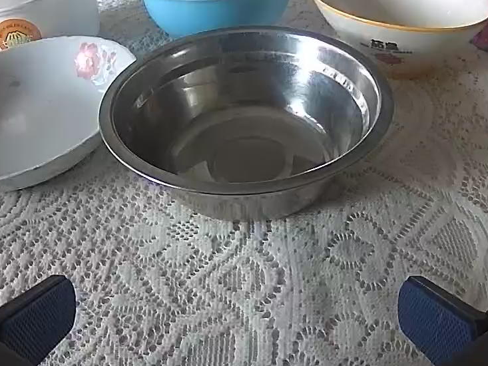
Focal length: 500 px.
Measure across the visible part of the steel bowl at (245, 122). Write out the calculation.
Physical size ≈ 16.1 cm
Edge pixels: (100, 128), (390, 119)
Size in the image = √((390 − 100)² + (128 − 119)²) = 290 px
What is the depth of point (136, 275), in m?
0.27
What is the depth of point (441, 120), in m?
0.35
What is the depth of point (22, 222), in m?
0.30
